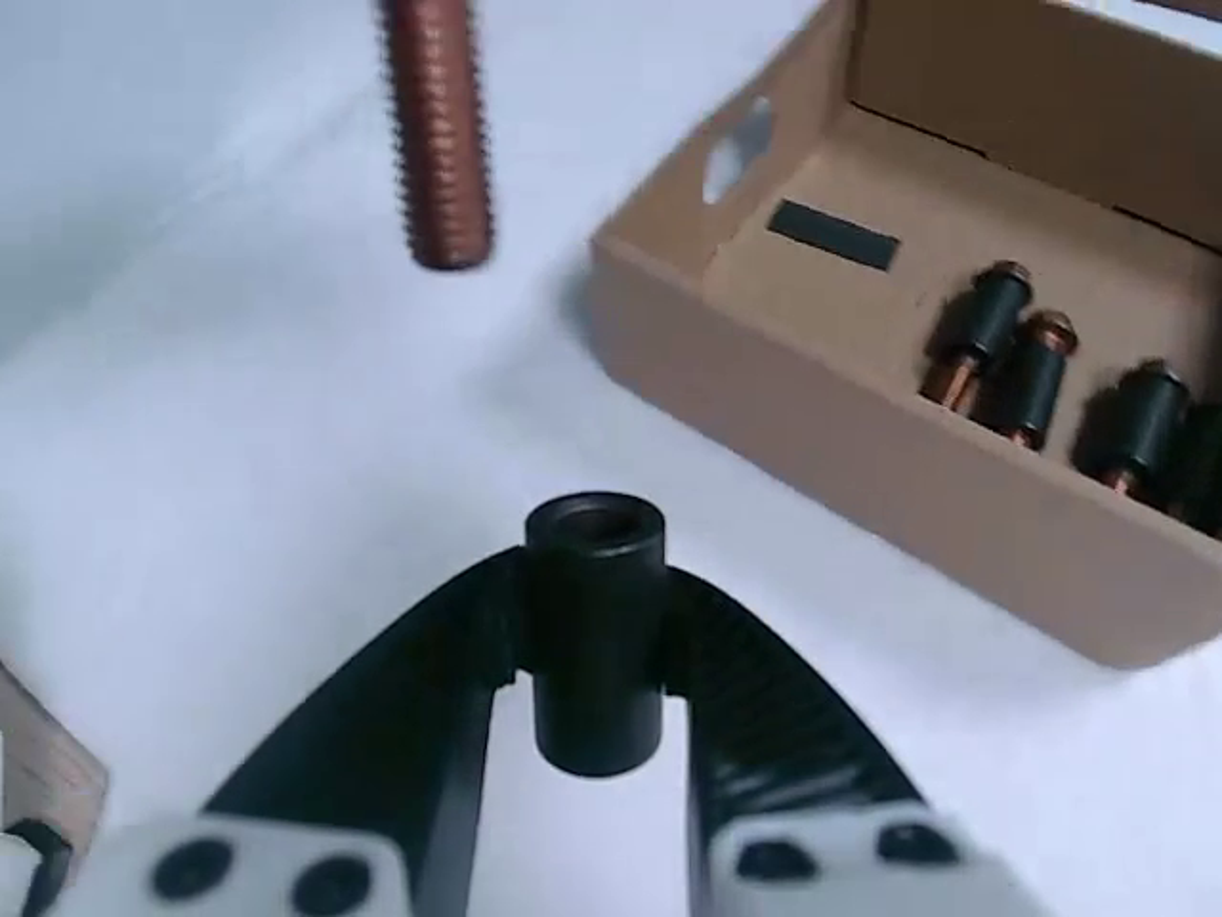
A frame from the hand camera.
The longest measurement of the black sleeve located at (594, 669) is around 4.5 centimetres.
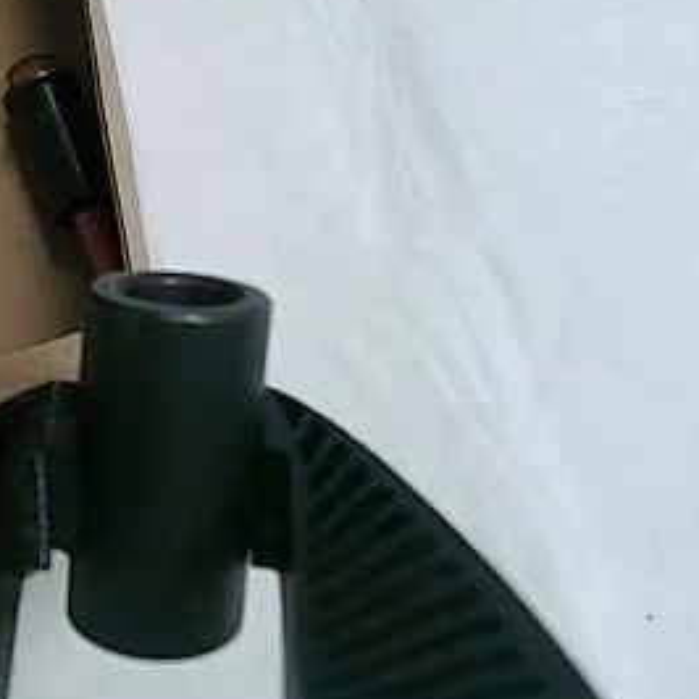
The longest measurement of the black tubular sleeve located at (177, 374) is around 4.4 centimetres.
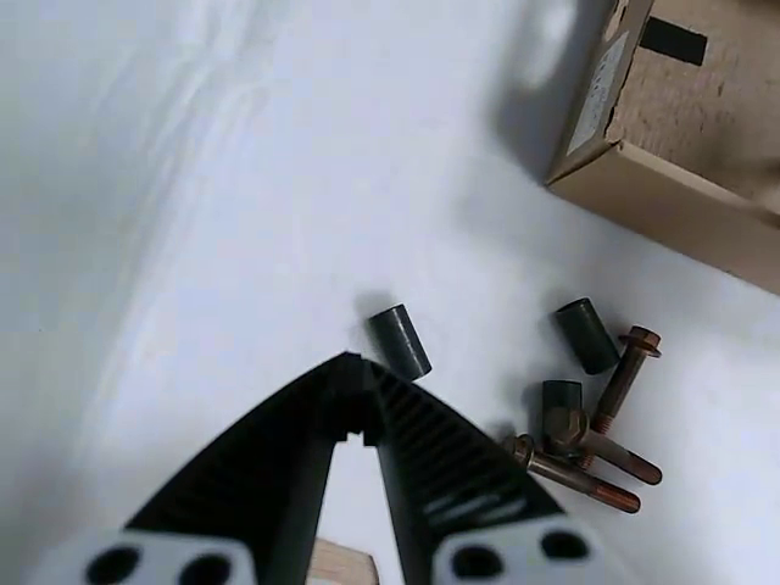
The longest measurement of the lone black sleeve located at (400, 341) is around 3.4 centimetres.
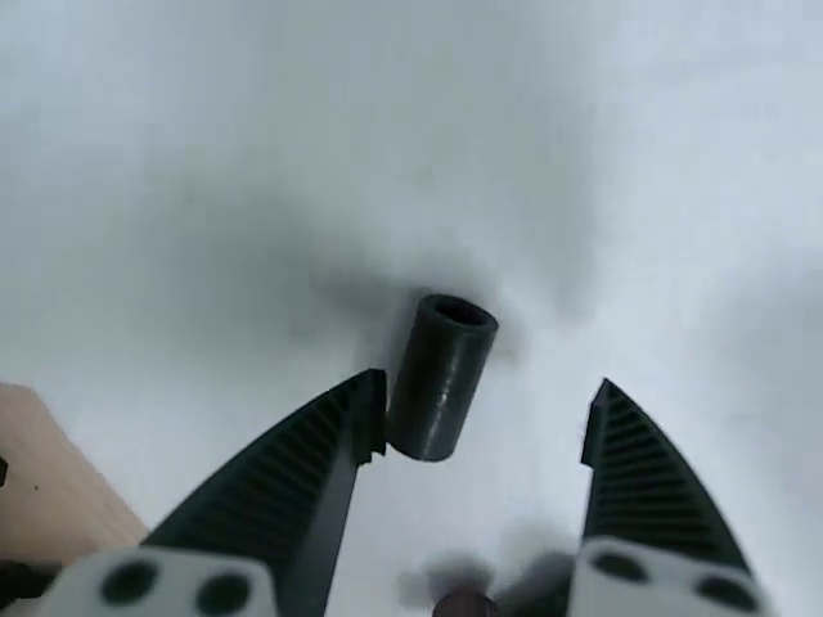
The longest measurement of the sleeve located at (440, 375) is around 3.6 centimetres.
